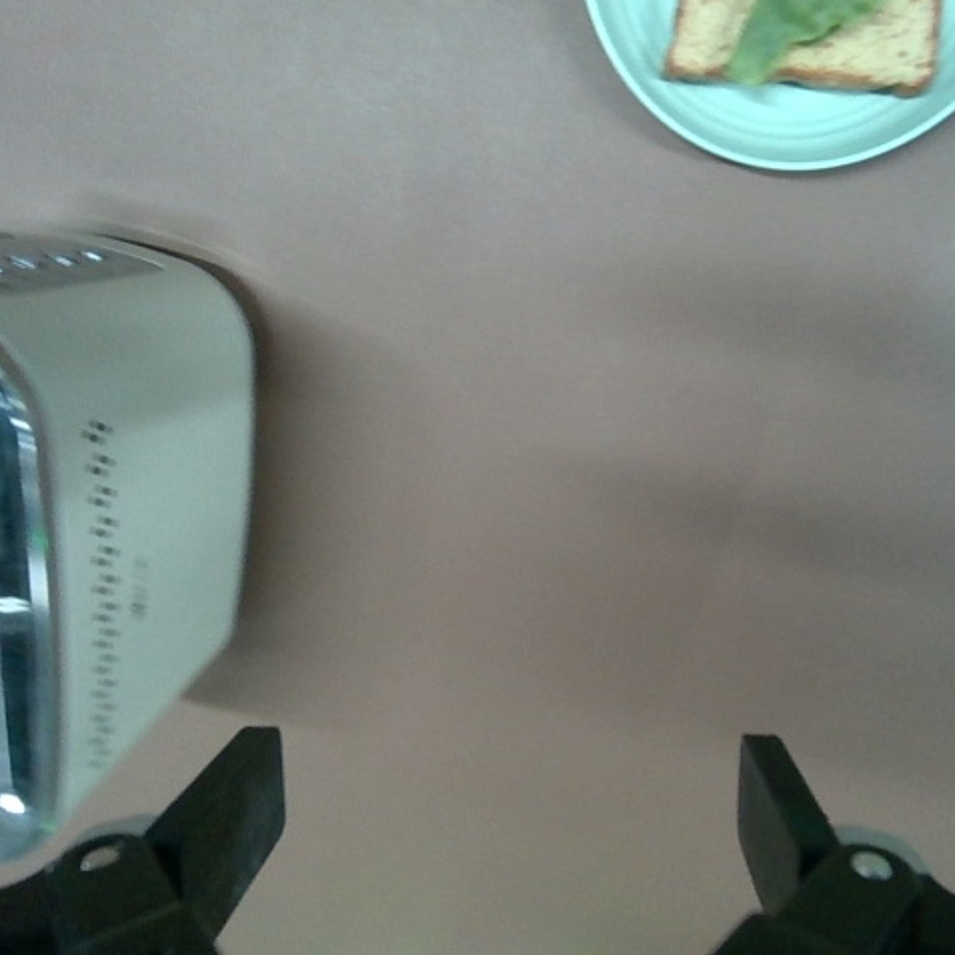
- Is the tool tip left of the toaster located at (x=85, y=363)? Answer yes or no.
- No
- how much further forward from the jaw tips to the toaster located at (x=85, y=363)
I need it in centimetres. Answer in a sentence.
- The axial distance from the jaws to the toaster located at (x=85, y=363) is 13.0 centimetres.
